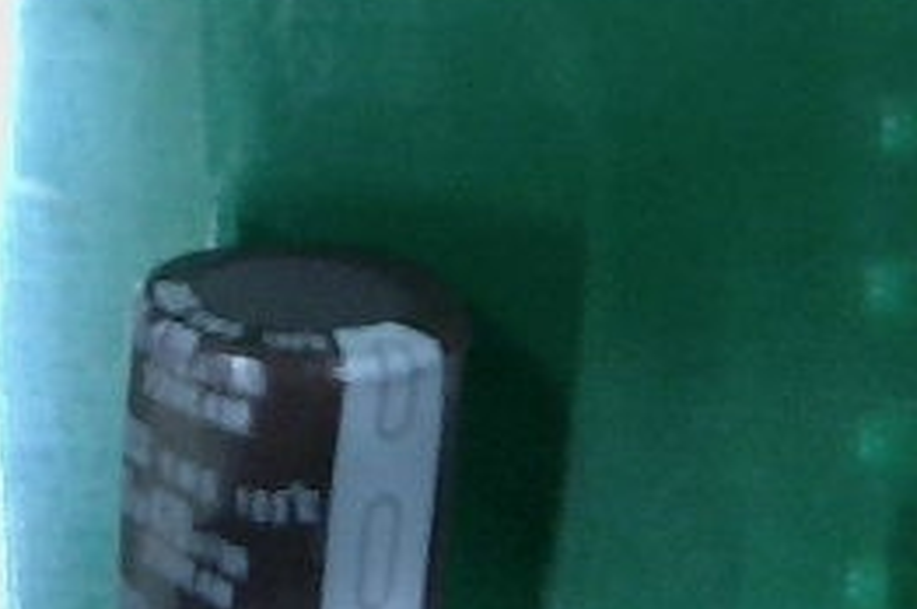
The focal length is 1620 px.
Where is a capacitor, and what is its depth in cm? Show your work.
Position in the image: (292, 414)
Edges: (123, 557), (437, 586)
Apparent span = sqrt((437 - 123)^2 + (586 - 557)^2) = 315 px
Physical span ≈ 2.9 cm
Distance from the camera = focal length * physical span / apparent span = 1620 * 2.9 / 315 = 14.9 cm
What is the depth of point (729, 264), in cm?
15.4
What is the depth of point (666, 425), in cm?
15.9
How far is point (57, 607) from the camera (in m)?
0.179
